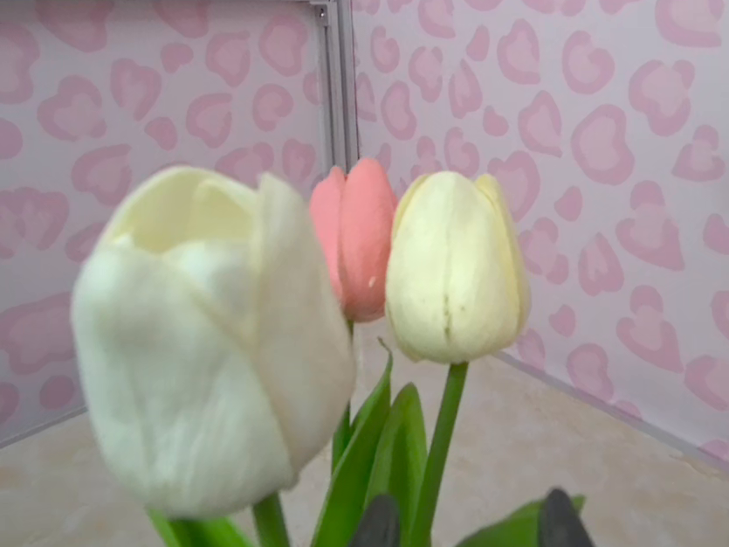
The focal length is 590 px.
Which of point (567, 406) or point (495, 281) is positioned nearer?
point (495, 281)

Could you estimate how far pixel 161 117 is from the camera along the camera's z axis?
70.8 centimetres

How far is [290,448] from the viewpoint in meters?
0.12

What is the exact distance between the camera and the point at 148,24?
66.9 centimetres

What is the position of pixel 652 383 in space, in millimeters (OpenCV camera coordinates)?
(286, 101, 556)

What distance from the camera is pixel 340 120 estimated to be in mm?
814

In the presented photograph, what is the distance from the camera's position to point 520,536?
13.8 cm

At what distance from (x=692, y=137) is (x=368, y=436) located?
1.415ft

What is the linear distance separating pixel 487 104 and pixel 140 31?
1.274 feet

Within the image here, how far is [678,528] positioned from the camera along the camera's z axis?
0.44 metres

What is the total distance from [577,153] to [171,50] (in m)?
0.47

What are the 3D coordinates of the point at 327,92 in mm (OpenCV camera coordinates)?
(-46, -237, 808)

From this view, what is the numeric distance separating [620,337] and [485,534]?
0.49 metres

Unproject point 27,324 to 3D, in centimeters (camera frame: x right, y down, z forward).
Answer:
(-34.3, 4.3, 69.7)

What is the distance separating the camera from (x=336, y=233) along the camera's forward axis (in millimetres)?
168

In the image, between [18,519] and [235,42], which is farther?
[235,42]

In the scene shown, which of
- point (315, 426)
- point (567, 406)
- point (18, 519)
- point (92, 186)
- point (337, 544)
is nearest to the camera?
point (315, 426)

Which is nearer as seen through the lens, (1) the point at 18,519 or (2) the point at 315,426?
(2) the point at 315,426

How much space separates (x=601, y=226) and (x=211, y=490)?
51.8 centimetres

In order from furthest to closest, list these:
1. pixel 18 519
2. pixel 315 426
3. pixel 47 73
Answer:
1. pixel 47 73
2. pixel 18 519
3. pixel 315 426

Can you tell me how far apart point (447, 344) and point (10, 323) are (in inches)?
26.29

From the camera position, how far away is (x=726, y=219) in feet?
1.49

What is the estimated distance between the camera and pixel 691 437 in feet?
1.77
